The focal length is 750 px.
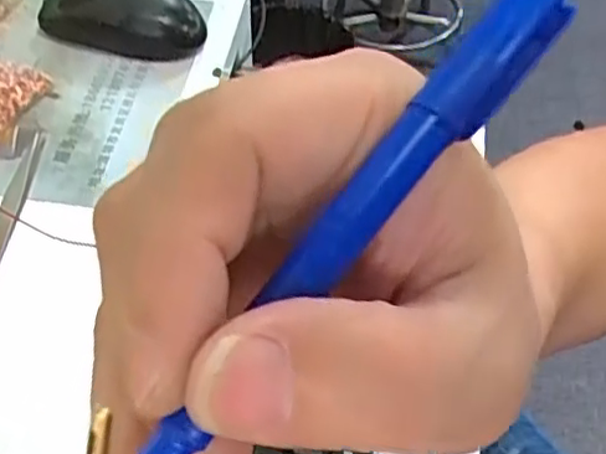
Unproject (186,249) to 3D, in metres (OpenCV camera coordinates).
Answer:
(-0.017, 0.003, 0.111)

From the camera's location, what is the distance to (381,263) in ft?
0.469

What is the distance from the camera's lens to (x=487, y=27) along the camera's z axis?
14.0 centimetres

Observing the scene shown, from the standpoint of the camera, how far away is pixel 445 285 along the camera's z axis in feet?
0.465

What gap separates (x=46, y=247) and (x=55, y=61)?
165mm

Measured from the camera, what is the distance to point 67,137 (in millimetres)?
438

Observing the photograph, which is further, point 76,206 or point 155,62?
point 155,62

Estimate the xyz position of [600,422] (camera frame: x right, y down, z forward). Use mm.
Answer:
(435, 287, 1104)

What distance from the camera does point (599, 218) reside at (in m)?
0.309

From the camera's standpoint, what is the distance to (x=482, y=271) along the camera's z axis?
0.469 feet

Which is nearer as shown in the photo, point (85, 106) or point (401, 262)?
point (401, 262)

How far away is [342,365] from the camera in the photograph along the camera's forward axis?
4.51 inches

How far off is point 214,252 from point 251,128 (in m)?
0.021

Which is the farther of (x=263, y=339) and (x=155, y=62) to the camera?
(x=155, y=62)

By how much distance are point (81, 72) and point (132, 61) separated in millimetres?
34

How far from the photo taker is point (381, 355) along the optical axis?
4.57 inches

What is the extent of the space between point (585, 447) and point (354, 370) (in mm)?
1105

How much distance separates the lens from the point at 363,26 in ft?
5.139

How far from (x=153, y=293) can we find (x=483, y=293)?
6.3cm

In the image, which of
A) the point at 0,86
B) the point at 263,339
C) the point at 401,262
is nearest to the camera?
the point at 263,339

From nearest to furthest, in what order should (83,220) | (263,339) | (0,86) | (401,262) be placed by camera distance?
(263,339)
(401,262)
(83,220)
(0,86)

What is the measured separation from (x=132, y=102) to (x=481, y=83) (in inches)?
13.57

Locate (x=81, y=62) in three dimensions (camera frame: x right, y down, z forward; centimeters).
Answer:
(-14.4, -10.6, 48.0)
